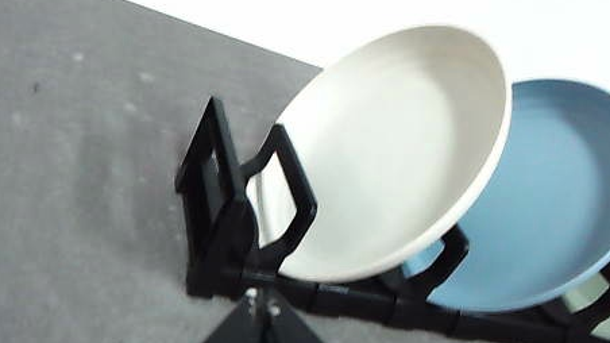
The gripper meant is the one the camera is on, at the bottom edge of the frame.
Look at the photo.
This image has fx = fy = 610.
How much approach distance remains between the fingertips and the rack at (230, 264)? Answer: 24.6 cm.
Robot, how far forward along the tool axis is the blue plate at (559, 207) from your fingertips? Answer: 30.2 cm.
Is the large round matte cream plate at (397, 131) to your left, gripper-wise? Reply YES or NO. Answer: NO.
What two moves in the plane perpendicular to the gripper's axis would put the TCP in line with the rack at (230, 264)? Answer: Left by 2.2 cm / down by 11.3 cm.
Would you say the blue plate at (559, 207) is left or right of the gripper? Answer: Right.
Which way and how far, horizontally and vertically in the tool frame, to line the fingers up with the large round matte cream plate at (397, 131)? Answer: Right by 9.4 cm / down by 4.4 cm.
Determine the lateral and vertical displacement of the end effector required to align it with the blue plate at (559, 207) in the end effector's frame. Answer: Right by 21.1 cm / down by 9.6 cm.
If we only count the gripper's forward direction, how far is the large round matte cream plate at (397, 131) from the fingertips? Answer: 31.5 cm.
